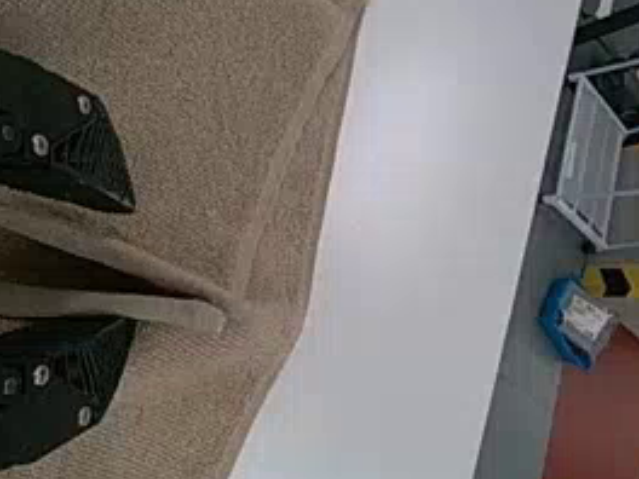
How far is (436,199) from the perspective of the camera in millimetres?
340

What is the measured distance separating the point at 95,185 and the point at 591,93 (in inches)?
87.64

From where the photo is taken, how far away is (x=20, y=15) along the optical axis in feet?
0.619

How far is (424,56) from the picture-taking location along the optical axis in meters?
0.344

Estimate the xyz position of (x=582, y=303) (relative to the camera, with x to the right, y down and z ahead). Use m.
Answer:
(0.919, 0.226, 1.830)

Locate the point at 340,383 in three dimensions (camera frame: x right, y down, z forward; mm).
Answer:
(11, 79, 284)

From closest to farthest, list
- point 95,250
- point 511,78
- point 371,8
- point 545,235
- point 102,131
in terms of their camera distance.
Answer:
point 102,131
point 95,250
point 371,8
point 511,78
point 545,235

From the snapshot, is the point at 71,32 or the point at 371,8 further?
the point at 371,8

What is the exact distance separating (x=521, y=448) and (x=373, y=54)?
5.838 feet

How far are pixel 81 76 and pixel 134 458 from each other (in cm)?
15.3

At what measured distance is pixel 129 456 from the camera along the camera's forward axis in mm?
208

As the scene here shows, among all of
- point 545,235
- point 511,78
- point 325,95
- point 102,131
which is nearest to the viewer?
point 102,131

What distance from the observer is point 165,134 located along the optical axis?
22.2 cm

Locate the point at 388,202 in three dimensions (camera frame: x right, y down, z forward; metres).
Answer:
(0.041, -0.022, 0.314)

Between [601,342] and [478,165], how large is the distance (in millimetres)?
1775

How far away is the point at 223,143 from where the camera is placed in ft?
0.780

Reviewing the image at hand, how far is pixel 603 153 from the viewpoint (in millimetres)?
2058

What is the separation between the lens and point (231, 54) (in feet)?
0.795

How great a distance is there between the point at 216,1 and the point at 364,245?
0.478 feet

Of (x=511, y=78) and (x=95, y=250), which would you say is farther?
(x=511, y=78)

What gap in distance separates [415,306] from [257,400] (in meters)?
0.123

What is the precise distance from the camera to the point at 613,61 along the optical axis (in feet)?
7.351
